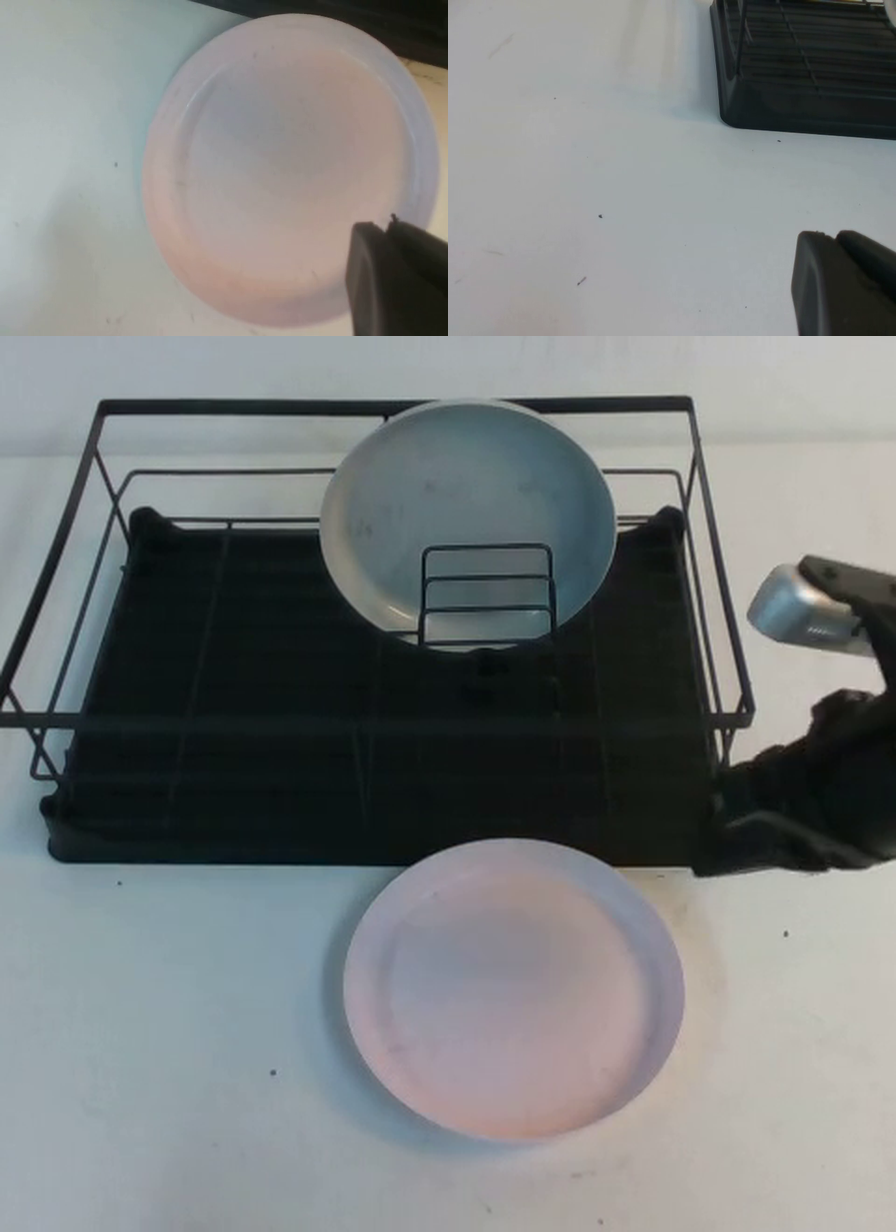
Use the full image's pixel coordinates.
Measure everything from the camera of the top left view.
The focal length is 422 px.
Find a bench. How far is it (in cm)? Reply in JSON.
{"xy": [64, 140], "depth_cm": 38.1}
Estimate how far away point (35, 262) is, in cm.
39.1
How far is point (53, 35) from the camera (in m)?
0.40
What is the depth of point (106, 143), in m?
0.36
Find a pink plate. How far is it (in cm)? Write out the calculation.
Position in the image: (287, 168)
Opposite edges: (178, 278), (392, 54)
Size in the image = √((392 - 178)² + (278 - 54)²) = 310 px
True size ≈ 19.7 cm
Distance = focal length · true size / size in the image = 422 · 19.7 / 310 = 26.8 cm
